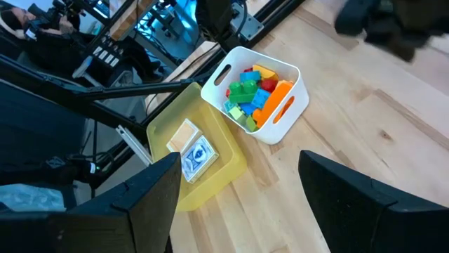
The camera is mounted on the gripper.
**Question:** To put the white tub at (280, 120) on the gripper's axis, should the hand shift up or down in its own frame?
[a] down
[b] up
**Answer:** [a]

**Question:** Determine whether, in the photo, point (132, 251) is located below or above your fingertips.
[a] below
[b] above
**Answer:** [a]

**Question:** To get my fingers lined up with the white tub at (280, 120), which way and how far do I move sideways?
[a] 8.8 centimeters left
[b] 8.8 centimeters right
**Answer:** [b]

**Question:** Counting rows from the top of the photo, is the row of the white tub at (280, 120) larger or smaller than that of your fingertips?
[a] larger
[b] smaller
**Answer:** [b]

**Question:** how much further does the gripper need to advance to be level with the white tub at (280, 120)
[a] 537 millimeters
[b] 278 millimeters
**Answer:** [b]

